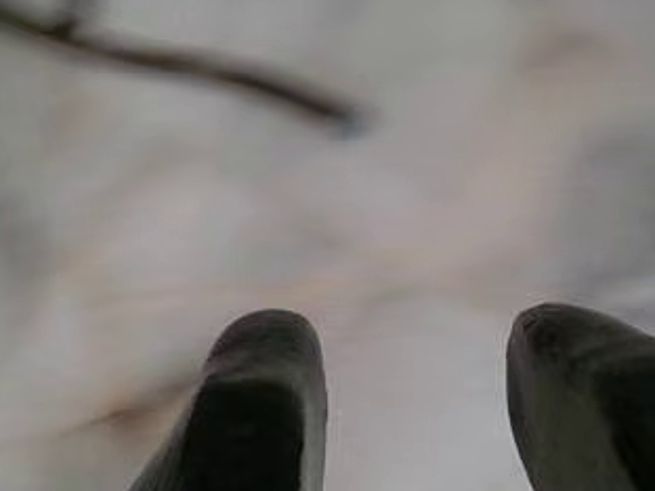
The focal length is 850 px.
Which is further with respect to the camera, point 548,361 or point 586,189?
point 586,189

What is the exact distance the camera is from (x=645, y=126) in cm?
75.3

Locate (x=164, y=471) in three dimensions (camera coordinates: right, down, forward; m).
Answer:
(-0.012, 0.017, 0.063)

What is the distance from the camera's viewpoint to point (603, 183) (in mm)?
742

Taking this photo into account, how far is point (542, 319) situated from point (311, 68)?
707mm

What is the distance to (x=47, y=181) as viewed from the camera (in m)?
0.78

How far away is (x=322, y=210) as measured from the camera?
0.75 metres

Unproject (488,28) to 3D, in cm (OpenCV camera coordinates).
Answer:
(14.4, -19.4, 77.8)

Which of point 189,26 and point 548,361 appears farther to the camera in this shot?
point 189,26

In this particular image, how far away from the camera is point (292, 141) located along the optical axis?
0.77 m

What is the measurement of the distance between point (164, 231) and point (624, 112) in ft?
1.37

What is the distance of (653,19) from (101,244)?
1.747 feet

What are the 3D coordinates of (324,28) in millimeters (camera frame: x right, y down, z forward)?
(-3, -197, 790)

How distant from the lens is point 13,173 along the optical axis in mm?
786

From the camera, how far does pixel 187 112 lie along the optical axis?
78.0 centimetres

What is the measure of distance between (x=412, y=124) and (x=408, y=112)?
12 mm

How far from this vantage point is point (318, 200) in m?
0.75

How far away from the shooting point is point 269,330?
8.6cm

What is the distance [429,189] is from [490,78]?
11.7 centimetres

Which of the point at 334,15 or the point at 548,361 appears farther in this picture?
the point at 334,15

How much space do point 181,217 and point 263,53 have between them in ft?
0.56
